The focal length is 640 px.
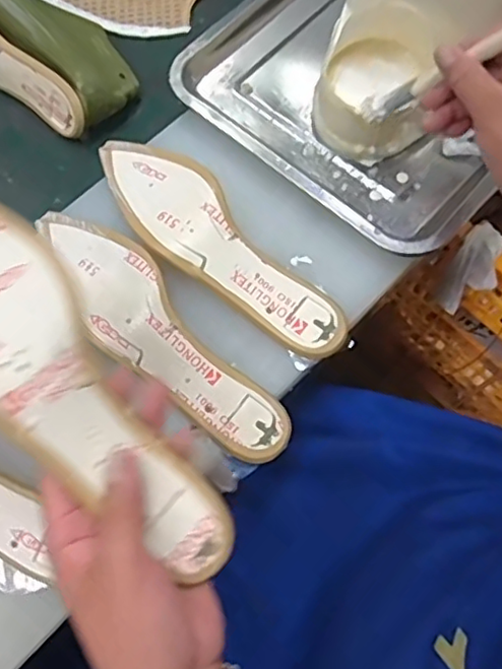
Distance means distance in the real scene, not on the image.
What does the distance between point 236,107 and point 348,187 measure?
0.13 meters

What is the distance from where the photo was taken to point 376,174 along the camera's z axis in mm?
565

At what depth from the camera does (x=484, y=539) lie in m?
0.40

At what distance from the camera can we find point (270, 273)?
50.6 cm

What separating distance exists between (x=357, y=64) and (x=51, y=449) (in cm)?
42.1

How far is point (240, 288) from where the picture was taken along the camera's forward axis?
0.50 meters

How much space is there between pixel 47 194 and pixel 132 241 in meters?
0.14

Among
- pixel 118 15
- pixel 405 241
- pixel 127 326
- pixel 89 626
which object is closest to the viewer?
pixel 89 626

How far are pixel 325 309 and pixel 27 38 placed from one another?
15.79 inches

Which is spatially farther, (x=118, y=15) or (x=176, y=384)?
(x=118, y=15)

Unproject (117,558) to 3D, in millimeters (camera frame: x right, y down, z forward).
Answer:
(-64, 107, 305)

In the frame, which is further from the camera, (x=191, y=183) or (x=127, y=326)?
(x=191, y=183)

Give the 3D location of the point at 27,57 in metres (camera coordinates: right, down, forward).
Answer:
(-0.219, -0.273, 0.600)

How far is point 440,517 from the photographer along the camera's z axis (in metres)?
0.43

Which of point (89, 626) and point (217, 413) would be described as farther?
point (217, 413)

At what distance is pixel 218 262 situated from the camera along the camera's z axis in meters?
0.50

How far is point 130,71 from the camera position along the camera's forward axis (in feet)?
2.07

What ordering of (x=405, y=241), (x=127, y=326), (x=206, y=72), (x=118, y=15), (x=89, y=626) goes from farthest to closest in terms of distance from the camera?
(x=118, y=15), (x=206, y=72), (x=405, y=241), (x=127, y=326), (x=89, y=626)

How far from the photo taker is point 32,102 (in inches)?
24.64

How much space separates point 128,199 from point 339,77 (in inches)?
8.25

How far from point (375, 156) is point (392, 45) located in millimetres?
94

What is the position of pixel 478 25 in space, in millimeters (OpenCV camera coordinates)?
(170, -234, 489)

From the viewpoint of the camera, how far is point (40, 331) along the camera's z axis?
31.1 centimetres
